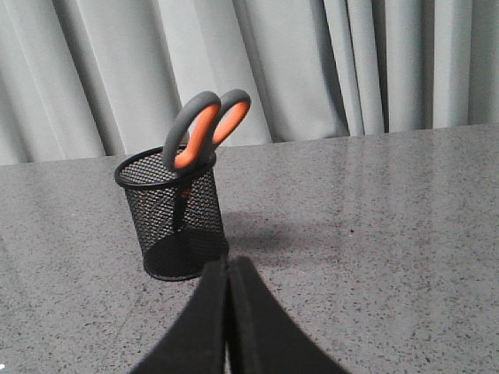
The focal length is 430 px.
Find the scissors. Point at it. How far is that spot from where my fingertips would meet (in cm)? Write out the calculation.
Where the fingertips would meet: at (231, 292), depth: about 11.7 cm
Scissors: at (209, 108), depth: about 29.4 cm
Forward = object depth - fingertip depth = 29.4 - 11.7 = 17.7 cm
Right of the fingertips: about -1.4 cm
Down from the fingertips: about -7.6 cm
Total distance = sqrt(forward^2 + right^2 + down^2) = sqrt(17.7^2 + (-1.4)^2 + (-7.6)^2) = 19.3 cm
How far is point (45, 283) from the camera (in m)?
0.41
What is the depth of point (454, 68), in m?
0.59
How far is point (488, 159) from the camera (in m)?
0.49
